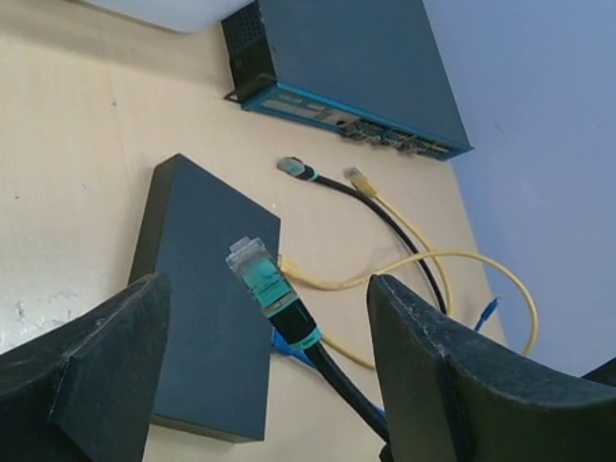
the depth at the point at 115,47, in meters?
Looks like 0.352 m.
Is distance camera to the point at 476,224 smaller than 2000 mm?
Yes.
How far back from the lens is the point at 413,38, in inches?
28.1 in, roughly.
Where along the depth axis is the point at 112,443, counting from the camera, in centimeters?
10.5 cm.
